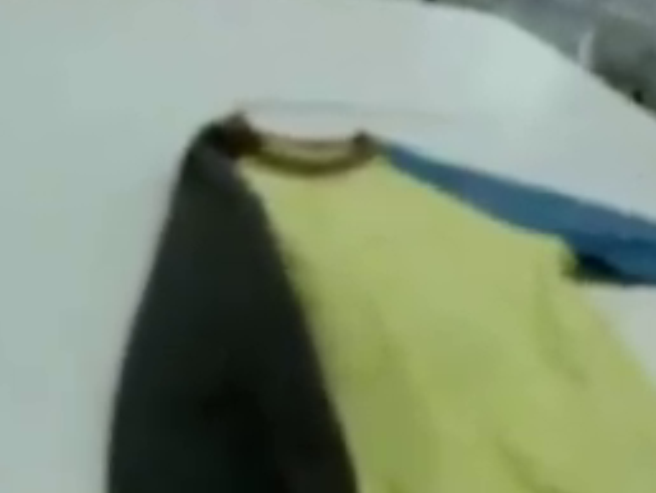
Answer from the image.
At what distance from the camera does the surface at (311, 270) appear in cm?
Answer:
31.4 centimetres
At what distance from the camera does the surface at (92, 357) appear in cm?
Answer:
26.1 centimetres
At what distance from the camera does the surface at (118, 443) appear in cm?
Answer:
20.5 centimetres
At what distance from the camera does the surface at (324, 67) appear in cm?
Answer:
64.3 centimetres
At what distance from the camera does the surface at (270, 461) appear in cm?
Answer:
21.0 centimetres
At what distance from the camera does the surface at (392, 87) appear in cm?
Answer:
63.4 centimetres
